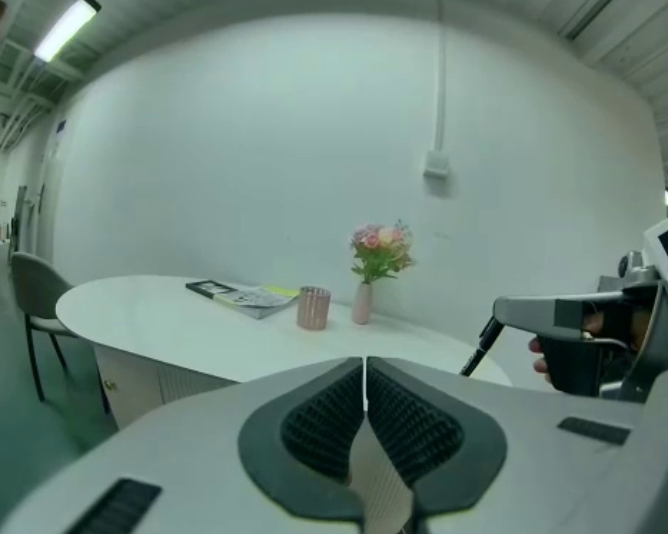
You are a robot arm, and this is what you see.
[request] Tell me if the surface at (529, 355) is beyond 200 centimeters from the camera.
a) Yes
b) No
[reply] b
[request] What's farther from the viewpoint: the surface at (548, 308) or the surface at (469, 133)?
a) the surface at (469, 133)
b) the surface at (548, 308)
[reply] a
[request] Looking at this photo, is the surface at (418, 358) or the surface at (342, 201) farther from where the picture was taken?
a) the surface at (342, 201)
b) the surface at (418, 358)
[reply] a
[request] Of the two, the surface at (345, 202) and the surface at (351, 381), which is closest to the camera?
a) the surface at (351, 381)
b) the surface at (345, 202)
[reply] a
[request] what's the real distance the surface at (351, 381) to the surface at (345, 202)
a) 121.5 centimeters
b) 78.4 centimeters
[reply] b
